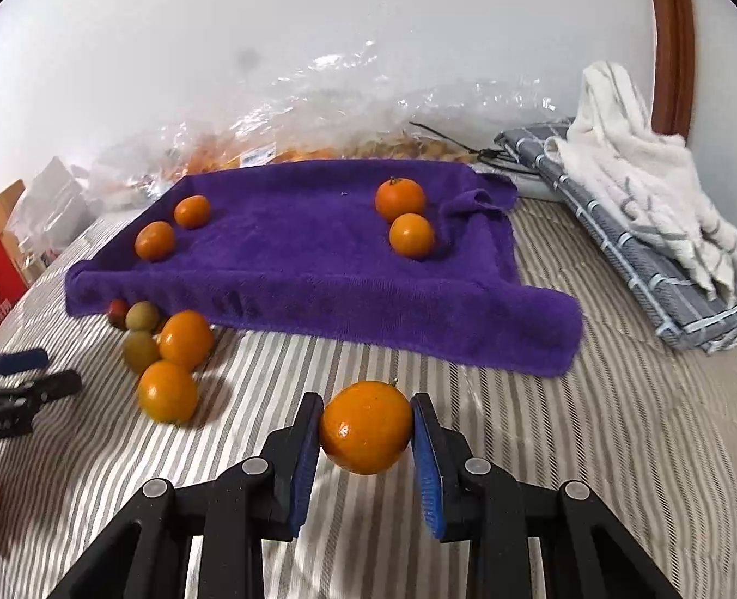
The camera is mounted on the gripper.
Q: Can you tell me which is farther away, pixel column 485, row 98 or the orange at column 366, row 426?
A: pixel column 485, row 98
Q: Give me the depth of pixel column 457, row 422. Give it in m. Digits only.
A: 0.146
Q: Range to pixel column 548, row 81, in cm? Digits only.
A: 35.5
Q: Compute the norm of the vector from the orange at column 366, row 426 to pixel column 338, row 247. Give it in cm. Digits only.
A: 17.8
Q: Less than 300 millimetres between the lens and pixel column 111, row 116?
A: nope
